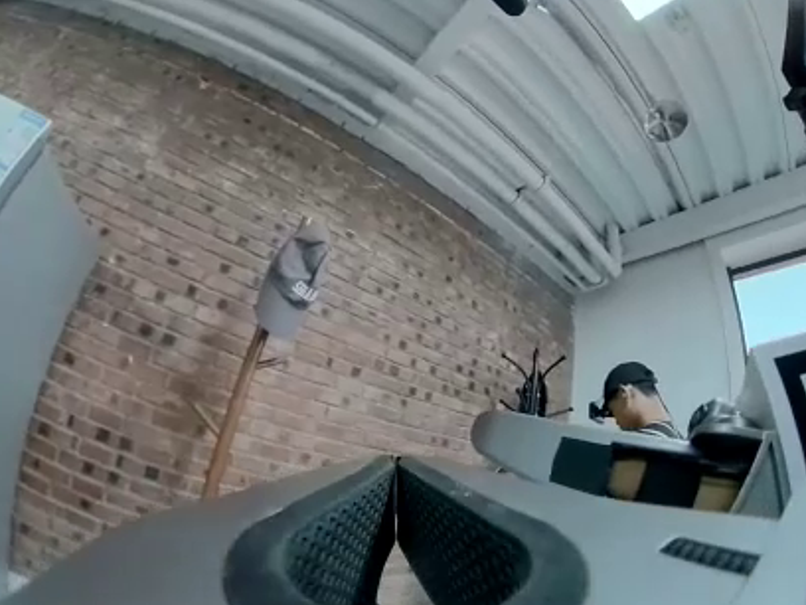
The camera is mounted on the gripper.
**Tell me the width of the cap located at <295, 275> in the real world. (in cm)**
10.3 cm.

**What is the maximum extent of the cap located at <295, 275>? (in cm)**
25.8 cm.

